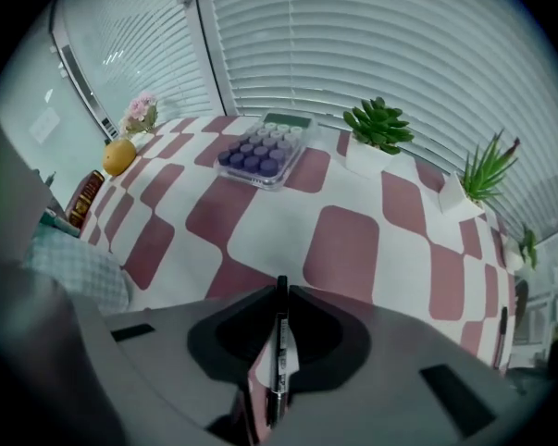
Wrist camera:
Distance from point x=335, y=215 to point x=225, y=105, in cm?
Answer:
34.1
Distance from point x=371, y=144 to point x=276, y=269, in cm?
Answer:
15.3
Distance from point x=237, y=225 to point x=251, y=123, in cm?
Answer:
21.2
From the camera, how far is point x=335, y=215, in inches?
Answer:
5.3
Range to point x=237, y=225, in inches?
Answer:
5.5
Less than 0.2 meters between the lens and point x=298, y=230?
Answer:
Yes.
